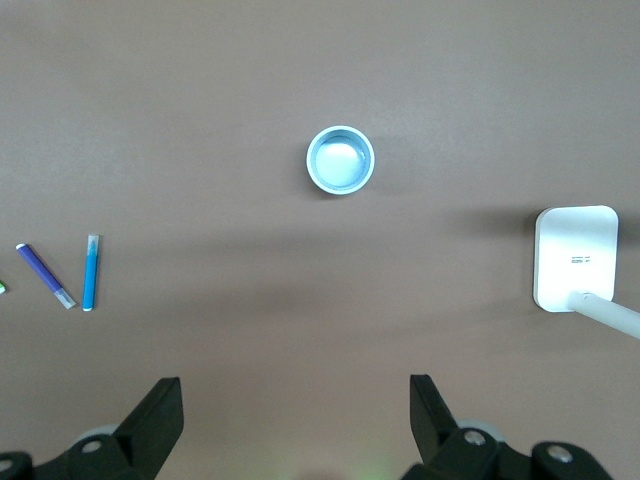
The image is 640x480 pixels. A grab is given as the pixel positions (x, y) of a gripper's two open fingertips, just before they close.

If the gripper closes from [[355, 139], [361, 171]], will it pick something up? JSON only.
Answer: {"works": false, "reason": "too_narrow"}

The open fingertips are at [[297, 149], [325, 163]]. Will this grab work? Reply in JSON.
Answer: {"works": true}

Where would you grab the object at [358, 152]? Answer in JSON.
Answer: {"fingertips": [[348, 123], [368, 185]]}

